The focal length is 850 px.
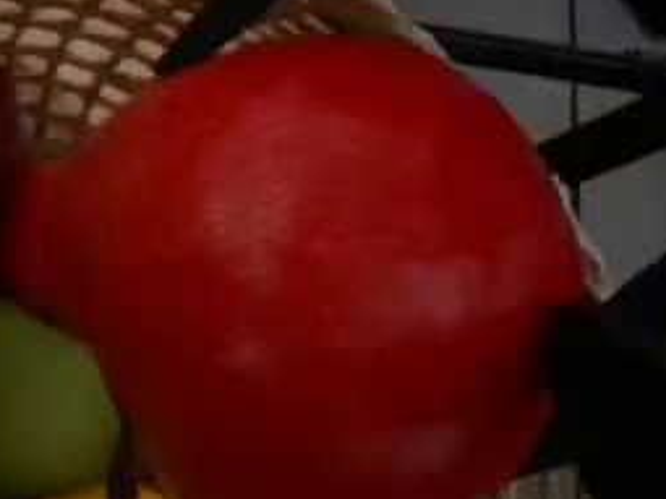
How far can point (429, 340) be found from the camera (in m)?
0.108

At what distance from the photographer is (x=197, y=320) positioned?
4.27 inches

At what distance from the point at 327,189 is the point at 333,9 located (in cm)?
13.8

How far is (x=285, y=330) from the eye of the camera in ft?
0.350

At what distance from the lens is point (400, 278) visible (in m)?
0.108

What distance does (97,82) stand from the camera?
0.864 feet

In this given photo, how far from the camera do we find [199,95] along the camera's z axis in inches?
4.68

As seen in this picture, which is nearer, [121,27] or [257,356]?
[257,356]

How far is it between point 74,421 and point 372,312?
218mm

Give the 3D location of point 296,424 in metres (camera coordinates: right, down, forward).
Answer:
(-0.005, 0.022, 0.109)

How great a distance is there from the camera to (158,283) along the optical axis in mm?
111

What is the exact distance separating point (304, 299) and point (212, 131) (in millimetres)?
27

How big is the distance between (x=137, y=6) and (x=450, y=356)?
0.171 metres

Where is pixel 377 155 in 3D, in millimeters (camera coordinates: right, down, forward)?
(5, -12, 112)

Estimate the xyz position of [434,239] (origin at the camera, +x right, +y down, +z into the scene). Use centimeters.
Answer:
(1.2, -0.1, 11.0)

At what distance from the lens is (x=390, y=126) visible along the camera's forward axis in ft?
0.376

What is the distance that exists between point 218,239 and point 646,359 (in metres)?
0.050

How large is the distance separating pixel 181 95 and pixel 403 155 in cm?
3.3

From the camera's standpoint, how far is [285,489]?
114mm

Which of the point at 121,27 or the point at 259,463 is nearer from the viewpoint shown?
the point at 259,463
